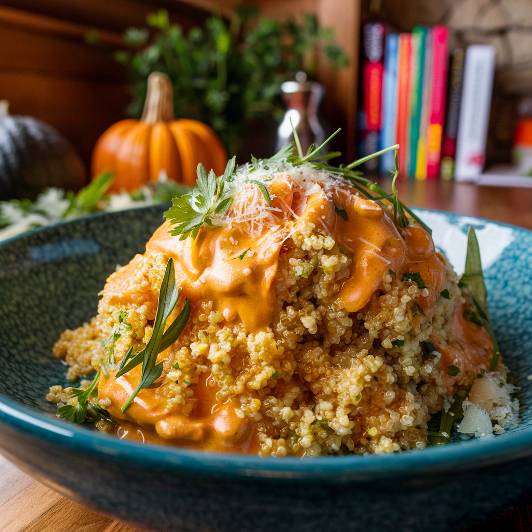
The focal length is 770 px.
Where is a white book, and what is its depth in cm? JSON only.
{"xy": [474, 111], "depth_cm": 119.5}
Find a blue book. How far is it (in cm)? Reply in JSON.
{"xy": [389, 104], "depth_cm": 121.4}
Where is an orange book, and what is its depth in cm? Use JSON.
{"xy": [404, 103], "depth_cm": 120.5}
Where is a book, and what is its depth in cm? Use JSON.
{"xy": [437, 100], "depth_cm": 119.1}
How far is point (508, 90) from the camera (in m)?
1.284
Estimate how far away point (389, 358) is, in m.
0.606
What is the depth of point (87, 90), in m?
1.075
